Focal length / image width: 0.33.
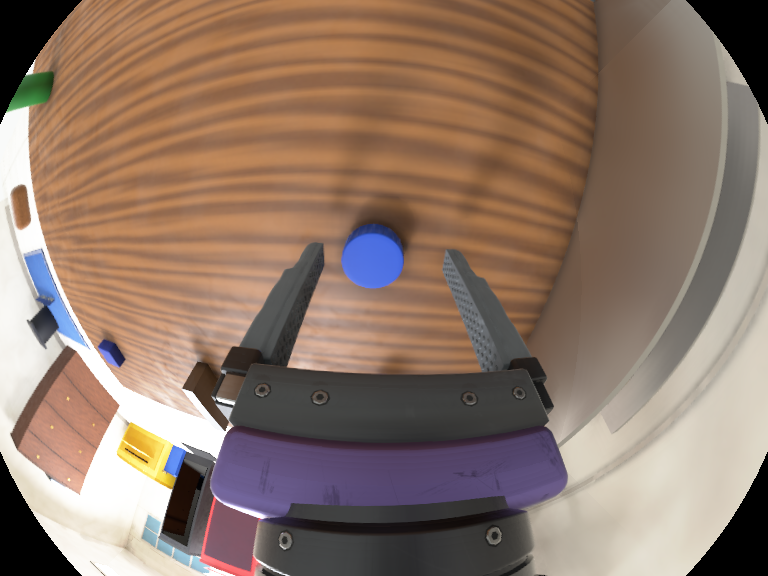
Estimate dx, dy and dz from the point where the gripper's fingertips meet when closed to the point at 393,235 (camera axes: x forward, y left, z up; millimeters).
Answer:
(11, -6, 17)

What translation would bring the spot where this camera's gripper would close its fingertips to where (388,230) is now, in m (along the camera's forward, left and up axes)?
(0.009, -0.003, 0.020)

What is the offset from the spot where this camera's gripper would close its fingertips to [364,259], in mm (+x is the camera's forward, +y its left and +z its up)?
(8, 14, -1)

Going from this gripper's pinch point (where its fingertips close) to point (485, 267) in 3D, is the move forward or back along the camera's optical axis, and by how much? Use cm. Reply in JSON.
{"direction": "forward", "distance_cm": 3.4}

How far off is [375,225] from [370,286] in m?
0.045

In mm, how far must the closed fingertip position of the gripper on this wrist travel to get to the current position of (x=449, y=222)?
58

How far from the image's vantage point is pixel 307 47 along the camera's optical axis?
0.353 feet

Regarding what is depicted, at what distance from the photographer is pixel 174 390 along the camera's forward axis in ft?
1.070

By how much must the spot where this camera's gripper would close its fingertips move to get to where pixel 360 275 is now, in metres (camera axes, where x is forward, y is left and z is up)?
(0.014, 0.017, -0.012)

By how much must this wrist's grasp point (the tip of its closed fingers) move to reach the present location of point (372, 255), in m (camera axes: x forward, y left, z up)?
(0.006, 0.008, 0.001)

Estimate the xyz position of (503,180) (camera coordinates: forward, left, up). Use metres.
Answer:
(0.161, -0.089, 0.080)

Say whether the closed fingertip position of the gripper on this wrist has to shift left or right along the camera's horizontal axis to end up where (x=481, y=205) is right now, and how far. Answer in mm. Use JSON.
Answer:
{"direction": "right", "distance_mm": 73}

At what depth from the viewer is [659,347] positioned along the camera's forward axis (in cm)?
16.0

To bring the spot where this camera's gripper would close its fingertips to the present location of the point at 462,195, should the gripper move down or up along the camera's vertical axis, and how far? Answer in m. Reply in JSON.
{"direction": "up", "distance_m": 0.046}

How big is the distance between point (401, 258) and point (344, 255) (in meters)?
0.040

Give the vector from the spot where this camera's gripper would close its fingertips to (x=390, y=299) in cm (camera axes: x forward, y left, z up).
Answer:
(5.1, -0.5, -3.1)

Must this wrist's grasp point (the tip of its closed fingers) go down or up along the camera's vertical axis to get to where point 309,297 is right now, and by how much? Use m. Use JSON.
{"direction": "down", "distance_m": 0.026}

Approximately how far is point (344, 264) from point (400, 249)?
1.61 inches

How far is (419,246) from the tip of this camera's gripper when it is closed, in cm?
3.8

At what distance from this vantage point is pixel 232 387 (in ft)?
0.203
